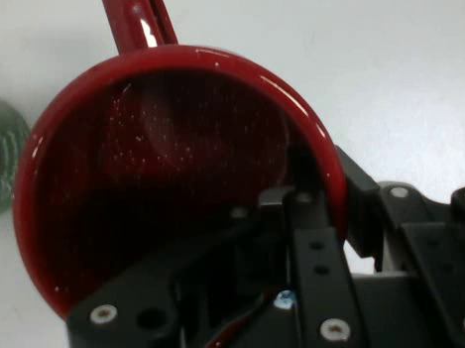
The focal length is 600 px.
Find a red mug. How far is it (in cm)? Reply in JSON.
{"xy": [172, 134], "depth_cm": 22.8}
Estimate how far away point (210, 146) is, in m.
0.23
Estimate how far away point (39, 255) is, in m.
0.18
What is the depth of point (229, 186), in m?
0.23
